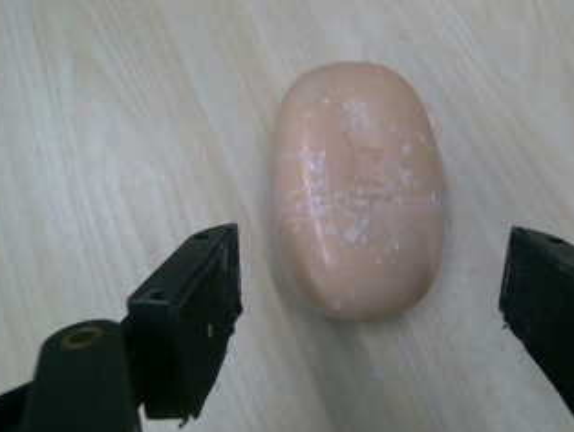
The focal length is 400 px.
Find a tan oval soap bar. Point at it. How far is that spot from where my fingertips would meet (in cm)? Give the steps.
Where the fingertips would meet: pixel (363, 242), depth ≈ 11.2 cm
Tan oval soap bar: pixel (357, 180), depth ≈ 12.6 cm
Ahead = object depth - fingertip depth = 12.6 - 11.2 = 1.4 cm
Right of the fingertips ≈ -0.1 cm
Down from the fingertips ≈ -1.9 cm
Distance = √(ahead² + right² + down²) = √(1.4² + (-0.1)² + (-1.9)²) = 2.4 cm
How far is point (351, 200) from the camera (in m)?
0.124
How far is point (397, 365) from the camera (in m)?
0.146
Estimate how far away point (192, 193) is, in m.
0.152
